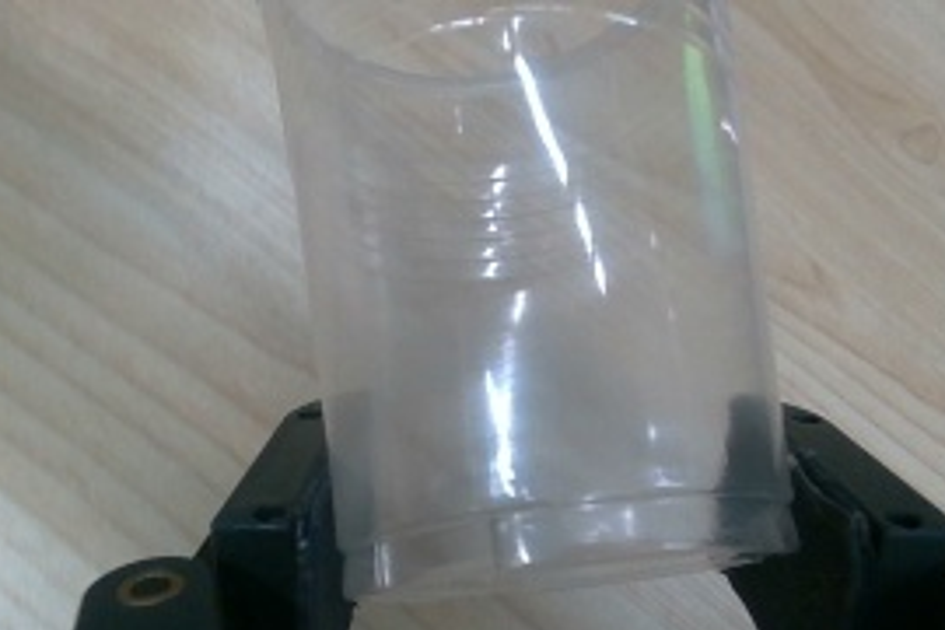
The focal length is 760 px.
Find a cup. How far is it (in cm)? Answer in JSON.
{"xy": [551, 411], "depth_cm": 7.3}
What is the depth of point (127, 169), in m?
0.147
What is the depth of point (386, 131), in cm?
7.7
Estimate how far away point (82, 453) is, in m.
0.134
